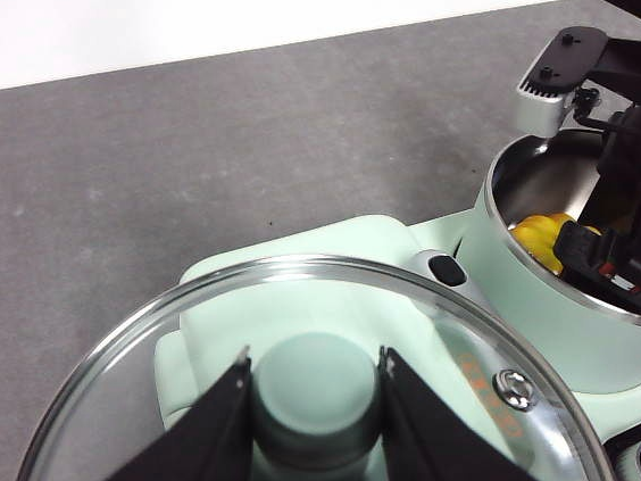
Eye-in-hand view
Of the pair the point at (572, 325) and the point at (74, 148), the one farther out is the point at (74, 148).
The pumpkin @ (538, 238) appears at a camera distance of thirty-five centimetres.
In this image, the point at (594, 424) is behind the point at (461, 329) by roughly fourteen centimetres.
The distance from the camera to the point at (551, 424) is fifteen centimetres.
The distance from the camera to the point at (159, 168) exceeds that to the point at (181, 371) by thirty-four centimetres.
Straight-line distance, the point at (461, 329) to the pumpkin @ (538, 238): twenty-one centimetres.
